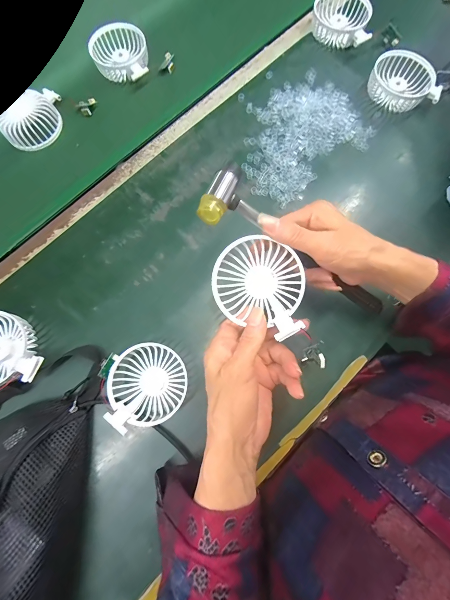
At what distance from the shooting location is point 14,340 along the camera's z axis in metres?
0.337

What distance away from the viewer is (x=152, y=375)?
337mm

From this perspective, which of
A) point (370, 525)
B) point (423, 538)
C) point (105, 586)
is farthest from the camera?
point (105, 586)

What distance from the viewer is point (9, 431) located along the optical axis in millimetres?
310

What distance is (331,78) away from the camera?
0.431m

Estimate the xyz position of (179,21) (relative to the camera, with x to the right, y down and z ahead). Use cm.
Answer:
(-9.5, -58.1, 56.9)

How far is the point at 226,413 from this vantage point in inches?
8.71

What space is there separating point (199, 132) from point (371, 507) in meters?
0.487

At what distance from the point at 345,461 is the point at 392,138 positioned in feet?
1.465

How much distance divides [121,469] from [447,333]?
391 mm

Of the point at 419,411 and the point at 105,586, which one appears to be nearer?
the point at 419,411

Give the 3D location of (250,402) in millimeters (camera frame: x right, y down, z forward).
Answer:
(21, 84, 222)

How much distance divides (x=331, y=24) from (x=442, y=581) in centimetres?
67.4

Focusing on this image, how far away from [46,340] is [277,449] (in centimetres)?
31.7

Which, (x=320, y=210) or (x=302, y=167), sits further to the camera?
(x=302, y=167)

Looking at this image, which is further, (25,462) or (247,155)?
(247,155)

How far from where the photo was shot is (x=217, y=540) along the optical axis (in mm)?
219

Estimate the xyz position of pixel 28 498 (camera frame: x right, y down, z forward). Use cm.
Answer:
(-19.6, 19.8, 27.2)

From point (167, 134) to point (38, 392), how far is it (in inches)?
15.79

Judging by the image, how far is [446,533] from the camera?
0.557 ft

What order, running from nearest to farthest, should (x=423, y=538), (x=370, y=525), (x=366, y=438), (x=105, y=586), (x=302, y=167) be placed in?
1. (x=423, y=538)
2. (x=370, y=525)
3. (x=366, y=438)
4. (x=105, y=586)
5. (x=302, y=167)

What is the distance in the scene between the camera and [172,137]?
41.7 cm

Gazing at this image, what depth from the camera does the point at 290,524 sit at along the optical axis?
0.250 metres
